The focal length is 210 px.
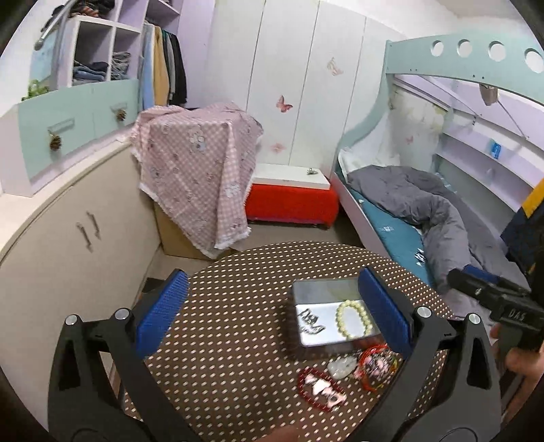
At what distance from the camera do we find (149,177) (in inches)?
34.61

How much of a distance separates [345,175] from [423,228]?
680 millimetres

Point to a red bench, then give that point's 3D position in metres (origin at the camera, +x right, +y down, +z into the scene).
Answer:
[292,204], at (0.140, -0.042, 1.476)

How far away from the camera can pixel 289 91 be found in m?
1.37

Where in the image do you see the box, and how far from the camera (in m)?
(323, 289), 0.273 m

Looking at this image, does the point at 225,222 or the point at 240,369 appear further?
the point at 225,222

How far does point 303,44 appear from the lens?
1.16 m

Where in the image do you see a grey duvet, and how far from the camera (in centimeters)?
(425, 211), 96.0 centimeters

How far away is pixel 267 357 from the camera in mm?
220

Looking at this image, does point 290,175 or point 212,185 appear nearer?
point 212,185

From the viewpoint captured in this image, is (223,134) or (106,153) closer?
(106,153)

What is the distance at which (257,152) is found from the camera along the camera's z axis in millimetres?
1613

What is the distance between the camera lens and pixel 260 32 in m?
1.09

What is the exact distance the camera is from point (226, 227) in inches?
37.19

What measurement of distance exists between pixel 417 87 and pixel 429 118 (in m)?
0.34

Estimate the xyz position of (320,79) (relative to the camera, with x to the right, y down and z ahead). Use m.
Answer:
(0.351, -0.976, 1.318)

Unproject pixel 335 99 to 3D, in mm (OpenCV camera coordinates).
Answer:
(482, -853, 1404)

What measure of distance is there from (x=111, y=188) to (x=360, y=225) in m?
1.30

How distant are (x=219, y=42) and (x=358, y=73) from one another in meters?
1.07

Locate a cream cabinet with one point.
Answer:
[68,238]

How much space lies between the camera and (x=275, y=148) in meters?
1.61

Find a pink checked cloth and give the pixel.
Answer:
(197, 170)
